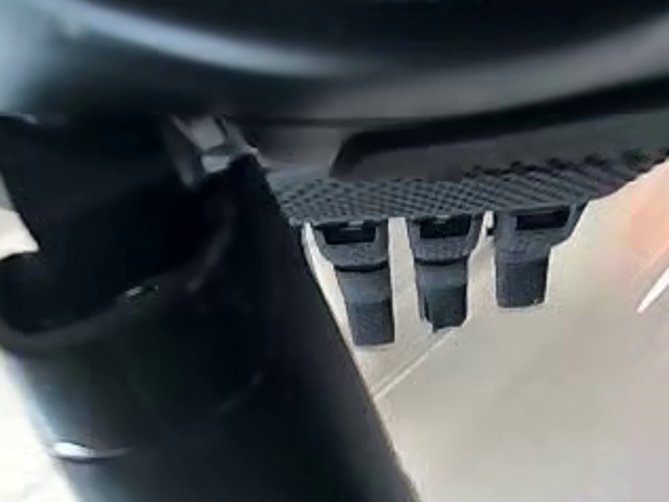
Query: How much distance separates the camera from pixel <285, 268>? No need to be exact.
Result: 3 inches
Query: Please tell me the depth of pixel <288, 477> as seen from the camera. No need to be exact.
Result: 3 inches
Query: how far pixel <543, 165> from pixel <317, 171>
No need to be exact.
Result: 1 inch
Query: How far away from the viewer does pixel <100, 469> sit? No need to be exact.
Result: 3 inches
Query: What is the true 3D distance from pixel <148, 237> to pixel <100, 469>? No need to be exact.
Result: 1 inch
